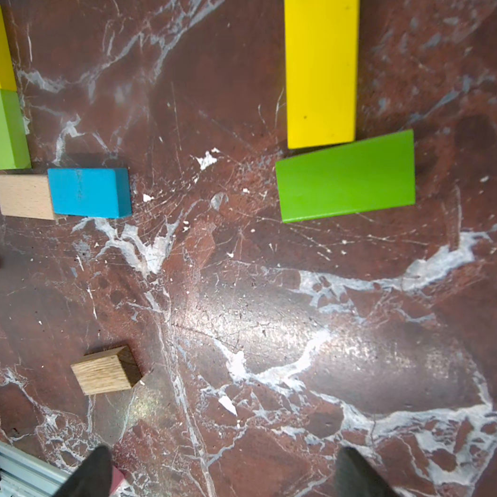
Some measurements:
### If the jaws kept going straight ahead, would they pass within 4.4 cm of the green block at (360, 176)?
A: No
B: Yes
A

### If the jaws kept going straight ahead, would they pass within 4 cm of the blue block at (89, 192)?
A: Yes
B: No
B

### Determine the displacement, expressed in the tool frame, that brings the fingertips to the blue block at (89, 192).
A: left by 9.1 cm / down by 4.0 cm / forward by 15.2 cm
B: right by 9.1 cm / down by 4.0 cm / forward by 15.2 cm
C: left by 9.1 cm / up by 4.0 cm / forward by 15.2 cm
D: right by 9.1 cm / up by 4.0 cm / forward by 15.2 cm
C

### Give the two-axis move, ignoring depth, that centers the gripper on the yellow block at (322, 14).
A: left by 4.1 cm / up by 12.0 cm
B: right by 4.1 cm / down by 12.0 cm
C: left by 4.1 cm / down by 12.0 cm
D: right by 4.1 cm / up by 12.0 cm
D

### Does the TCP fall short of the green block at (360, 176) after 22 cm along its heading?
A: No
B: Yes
A

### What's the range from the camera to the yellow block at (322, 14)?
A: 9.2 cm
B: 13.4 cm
B

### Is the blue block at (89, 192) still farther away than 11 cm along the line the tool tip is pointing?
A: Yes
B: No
A

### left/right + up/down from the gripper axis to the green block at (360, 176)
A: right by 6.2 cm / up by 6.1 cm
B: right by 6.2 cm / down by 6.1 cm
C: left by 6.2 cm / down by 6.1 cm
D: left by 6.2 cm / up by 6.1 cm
A

